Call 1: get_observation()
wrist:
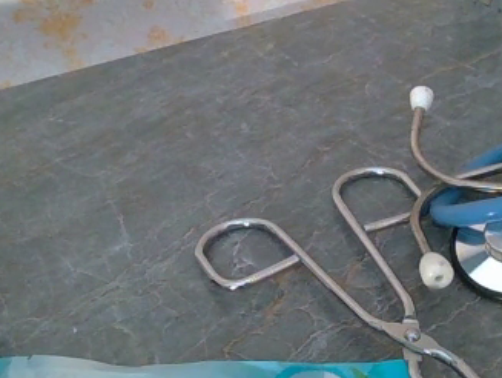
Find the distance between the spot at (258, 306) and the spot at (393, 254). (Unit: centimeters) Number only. 5.9
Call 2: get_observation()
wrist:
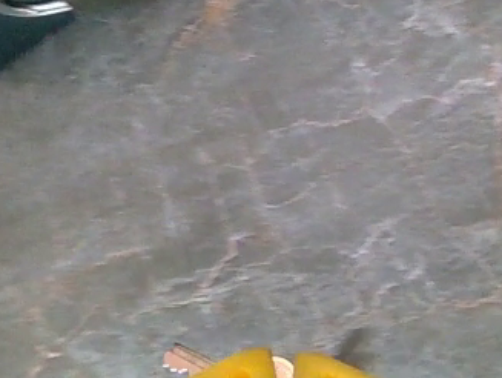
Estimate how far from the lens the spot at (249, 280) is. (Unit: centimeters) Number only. 17.9
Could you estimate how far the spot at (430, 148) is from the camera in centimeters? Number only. 14.4
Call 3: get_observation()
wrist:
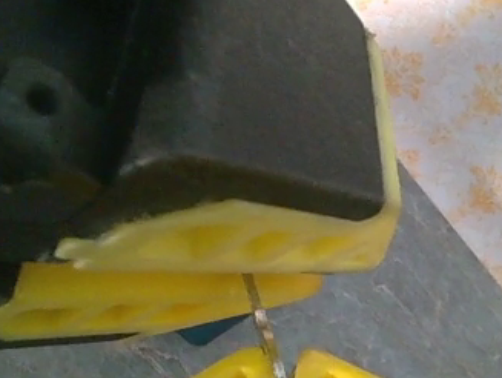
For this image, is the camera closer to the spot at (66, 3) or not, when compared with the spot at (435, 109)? Yes
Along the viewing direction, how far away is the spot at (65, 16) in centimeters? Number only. 6.5
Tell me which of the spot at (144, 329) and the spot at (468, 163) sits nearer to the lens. spot at (144, 329)
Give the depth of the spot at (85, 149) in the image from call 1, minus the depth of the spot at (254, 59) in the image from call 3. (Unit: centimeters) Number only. 29.4
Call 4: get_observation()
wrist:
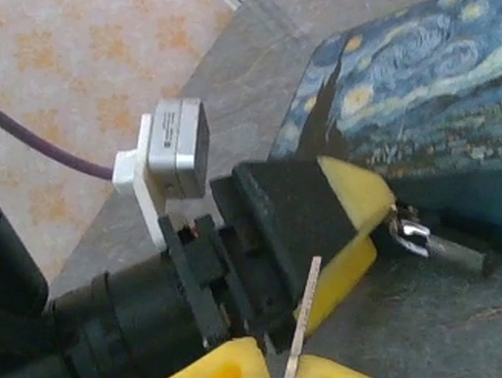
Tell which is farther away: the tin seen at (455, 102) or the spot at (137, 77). spot at (137, 77)
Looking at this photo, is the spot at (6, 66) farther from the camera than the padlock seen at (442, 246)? Yes
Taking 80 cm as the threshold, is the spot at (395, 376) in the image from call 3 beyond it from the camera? No
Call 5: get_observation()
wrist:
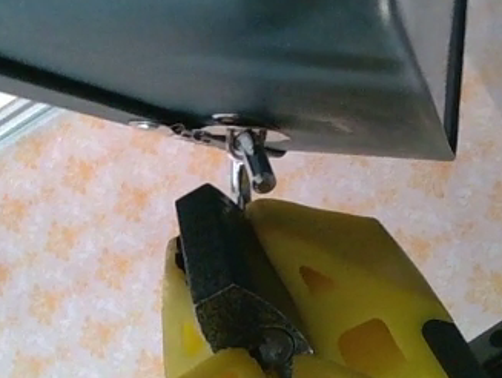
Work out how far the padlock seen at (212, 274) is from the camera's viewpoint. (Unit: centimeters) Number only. 9.7
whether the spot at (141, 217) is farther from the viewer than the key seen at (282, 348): Yes
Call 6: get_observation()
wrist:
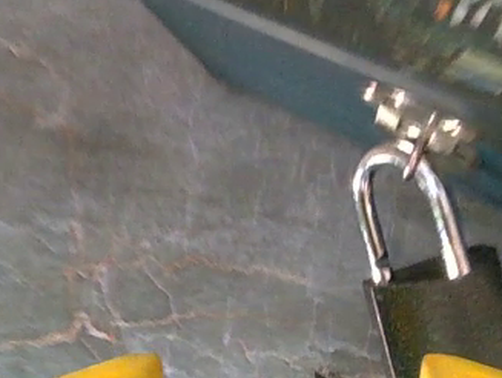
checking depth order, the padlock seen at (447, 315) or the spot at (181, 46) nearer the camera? padlock seen at (447, 315)
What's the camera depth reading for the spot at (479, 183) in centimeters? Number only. 13.9
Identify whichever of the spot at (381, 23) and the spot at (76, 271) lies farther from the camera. spot at (76, 271)
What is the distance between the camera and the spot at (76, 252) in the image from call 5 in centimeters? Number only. 85.1
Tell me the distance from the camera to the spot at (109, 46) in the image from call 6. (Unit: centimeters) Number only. 20.1
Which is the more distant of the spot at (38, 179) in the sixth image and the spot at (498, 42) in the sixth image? spot at (38, 179) in the sixth image
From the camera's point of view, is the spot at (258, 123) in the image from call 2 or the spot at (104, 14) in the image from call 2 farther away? spot at (104, 14) in the image from call 2
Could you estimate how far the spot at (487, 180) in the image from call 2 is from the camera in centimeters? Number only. 13.6
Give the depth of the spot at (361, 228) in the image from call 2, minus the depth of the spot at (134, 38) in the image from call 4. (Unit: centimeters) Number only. -65.1
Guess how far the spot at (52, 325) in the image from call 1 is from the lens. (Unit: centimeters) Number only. 25.5
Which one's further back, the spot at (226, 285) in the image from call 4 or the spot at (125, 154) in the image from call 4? spot at (125, 154) in the image from call 4
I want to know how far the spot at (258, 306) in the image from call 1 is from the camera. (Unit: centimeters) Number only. 24.1
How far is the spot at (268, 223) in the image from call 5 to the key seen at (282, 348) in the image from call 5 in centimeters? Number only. 2.5
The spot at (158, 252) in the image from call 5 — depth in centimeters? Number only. 80.5
